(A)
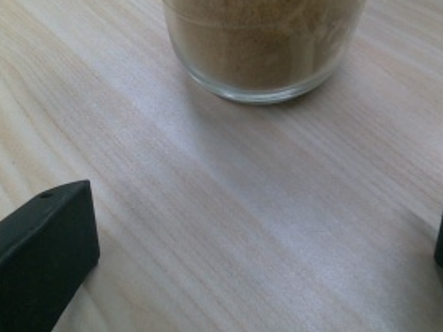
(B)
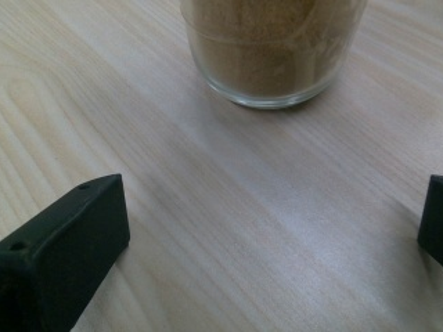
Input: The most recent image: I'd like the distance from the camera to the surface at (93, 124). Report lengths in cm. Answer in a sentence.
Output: The surface at (93, 124) sits about 9.2 centimetres away.
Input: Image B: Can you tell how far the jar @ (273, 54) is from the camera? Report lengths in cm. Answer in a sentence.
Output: I'd say 6.5 centimetres.
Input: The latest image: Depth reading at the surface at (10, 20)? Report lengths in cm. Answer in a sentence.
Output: I'd say 11.6 centimetres.
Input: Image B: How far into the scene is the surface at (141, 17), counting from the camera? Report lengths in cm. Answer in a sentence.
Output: It's about 11.3 centimetres away.
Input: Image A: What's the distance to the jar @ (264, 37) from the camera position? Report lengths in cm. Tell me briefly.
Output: 6.5 centimetres.
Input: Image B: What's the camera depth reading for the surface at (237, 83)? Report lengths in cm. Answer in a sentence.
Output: The camera is 7.8 centimetres from the surface at (237, 83).
